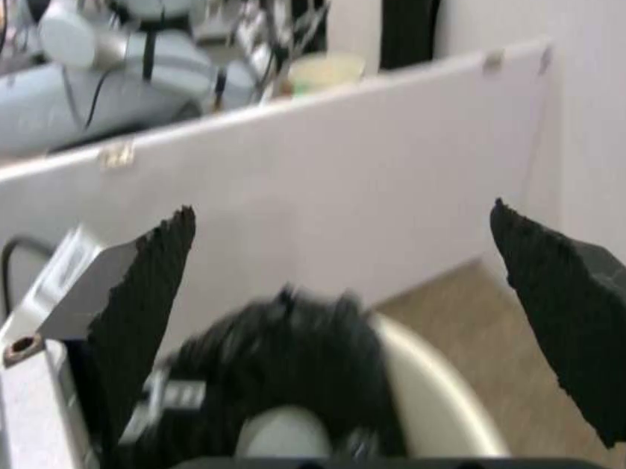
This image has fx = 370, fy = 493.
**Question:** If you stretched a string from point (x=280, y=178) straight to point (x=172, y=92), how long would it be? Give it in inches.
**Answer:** Roughly 14 inches.

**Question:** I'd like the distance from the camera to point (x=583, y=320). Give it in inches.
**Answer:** Close to 4 inches.

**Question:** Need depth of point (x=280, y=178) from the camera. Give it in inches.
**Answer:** Maybe 25 inches.

